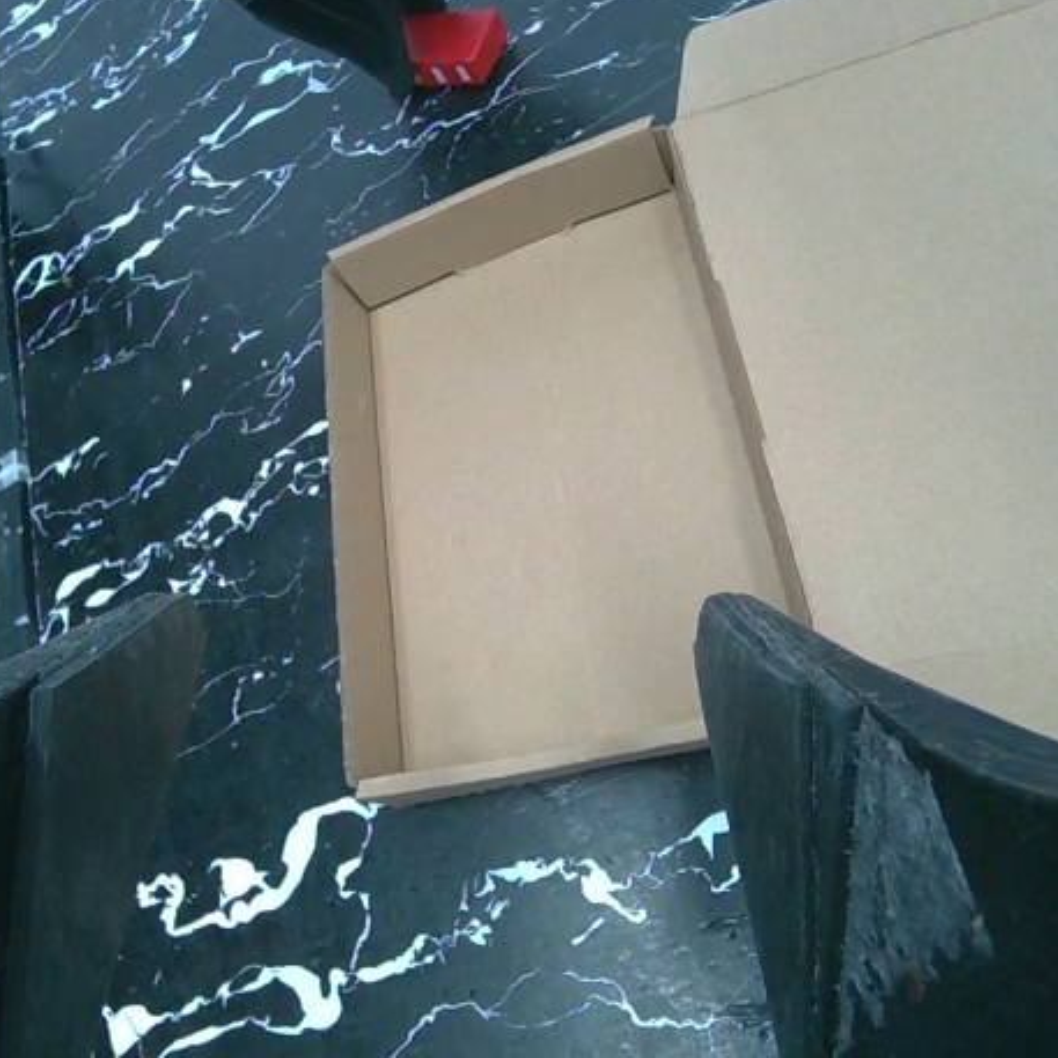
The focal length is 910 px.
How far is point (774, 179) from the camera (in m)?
0.281
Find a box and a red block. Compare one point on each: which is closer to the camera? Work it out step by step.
Box: pixel (855, 346), depth ≈ 25.2 cm
Red block: pixel (454, 49), depth ≈ 38.7 cm
Compare the depths: 25.2 < 38.7
Closer: box
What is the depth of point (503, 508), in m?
0.312
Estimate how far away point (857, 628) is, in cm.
22.3
